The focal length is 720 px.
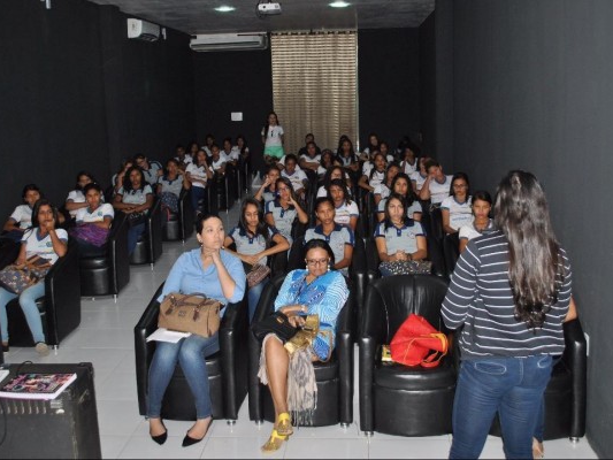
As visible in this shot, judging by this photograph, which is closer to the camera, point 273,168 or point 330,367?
point 330,367

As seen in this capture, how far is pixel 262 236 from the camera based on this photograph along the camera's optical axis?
6.21m

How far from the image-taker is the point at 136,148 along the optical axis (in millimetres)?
11392

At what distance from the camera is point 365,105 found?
1459 cm

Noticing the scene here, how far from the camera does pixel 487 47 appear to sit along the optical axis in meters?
7.06

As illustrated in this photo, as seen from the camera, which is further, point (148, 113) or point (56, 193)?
point (148, 113)

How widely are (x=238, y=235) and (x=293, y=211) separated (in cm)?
113

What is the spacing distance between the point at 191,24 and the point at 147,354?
9644mm

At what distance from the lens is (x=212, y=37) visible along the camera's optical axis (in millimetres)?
14231

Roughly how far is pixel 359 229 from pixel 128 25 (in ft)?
18.6

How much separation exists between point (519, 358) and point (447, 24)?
767cm

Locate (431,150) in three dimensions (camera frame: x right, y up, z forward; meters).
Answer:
(1.94, 1.24, 11.11)

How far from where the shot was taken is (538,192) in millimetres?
2653

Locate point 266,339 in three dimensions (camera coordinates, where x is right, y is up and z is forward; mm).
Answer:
(-232, -632, 4142)

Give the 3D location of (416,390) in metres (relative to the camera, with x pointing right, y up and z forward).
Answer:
(0.62, -0.91, 4.05)

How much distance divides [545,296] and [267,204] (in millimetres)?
5071

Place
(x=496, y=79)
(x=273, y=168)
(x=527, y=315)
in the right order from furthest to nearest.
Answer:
1. (x=273, y=168)
2. (x=496, y=79)
3. (x=527, y=315)

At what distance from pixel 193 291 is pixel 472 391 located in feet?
7.36

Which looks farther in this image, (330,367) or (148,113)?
(148,113)

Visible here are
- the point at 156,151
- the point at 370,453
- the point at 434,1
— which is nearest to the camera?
the point at 370,453

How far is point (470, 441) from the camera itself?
2.85 metres

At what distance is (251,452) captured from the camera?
13.4ft

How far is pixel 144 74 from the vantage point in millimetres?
11986
